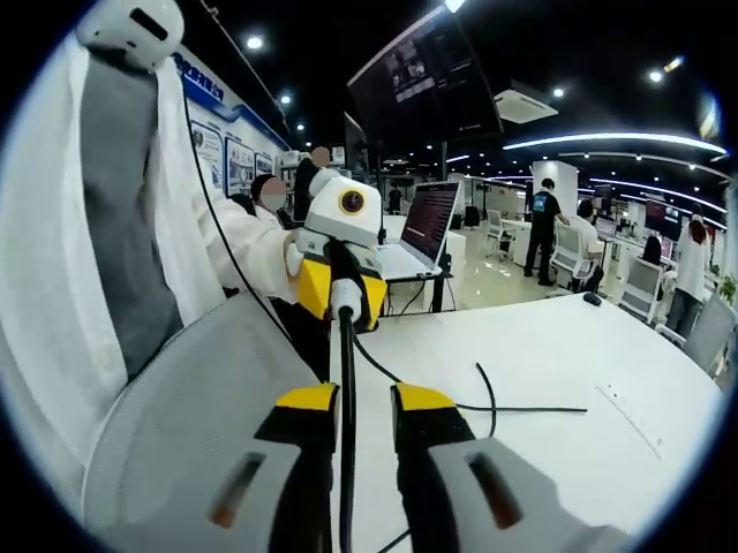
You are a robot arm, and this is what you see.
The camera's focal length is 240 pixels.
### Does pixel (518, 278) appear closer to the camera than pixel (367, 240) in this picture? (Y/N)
N.

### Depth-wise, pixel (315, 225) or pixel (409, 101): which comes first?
Pixel (315, 225).

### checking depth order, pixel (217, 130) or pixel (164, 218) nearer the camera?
Pixel (164, 218).

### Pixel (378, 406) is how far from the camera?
384mm.

